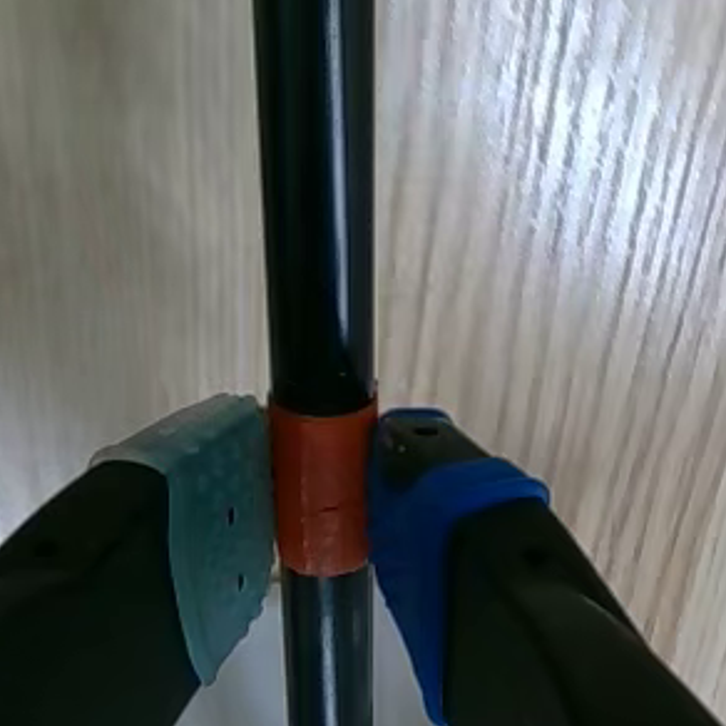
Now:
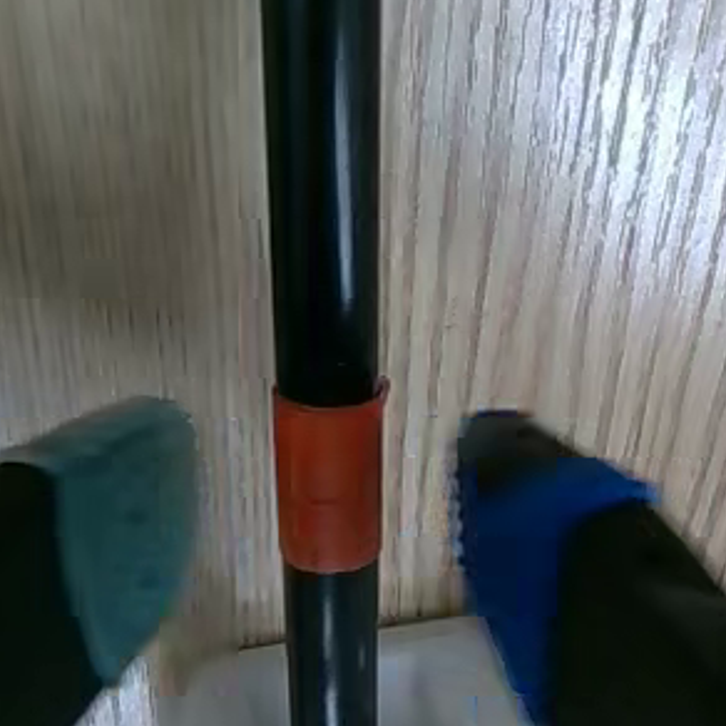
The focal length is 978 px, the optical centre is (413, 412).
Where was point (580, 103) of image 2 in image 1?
[514, 104]
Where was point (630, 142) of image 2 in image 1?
[557, 141]
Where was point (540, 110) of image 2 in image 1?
[480, 109]
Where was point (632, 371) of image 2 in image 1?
[560, 345]
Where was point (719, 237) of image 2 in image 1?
[636, 226]
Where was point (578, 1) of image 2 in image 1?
[512, 16]
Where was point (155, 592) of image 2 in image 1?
on the gripper
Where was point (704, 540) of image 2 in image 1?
[626, 504]
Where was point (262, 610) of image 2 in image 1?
hidden
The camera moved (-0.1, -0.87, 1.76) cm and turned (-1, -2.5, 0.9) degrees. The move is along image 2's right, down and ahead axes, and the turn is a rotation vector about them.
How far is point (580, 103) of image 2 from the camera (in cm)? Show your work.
Same point in image 1: (514, 104)
Lens distortion: small
Without the rotation = (514, 104) rotated by (1, 2.5, -0.9) degrees = (553, 82)
Disparity in x = 553 - 580 = -27 px
Pixels from centre = 553 - 413 = 140 px
Depth = (focal length * move right - pixels from centre * move ahead) / disparity = (978 * (-0.1) - 140 * 1.76) / (-27) = (-97.8 - 246.4) / (-27) = -344.2 / (-27) = 12.7 cm
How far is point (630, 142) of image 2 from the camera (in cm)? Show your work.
Same point in image 1: (557, 141)
Lens distortion: small
Without the rotation = (557, 141) rotated by (1, 2.5, -0.9) degrees = (597, 118)
Disparity in x = 597 - 630 = -33 px
Pixels from centre = 597 - 413 = 184 px
Depth = (focal length * move right - pixels from centre * move ahead) / disparity = (978 * (-0.1) - 184 * 1.76) / (-33) = (-97.8 - 323.84) / (-33) = -421.64 / (-33) = 12.8 cm
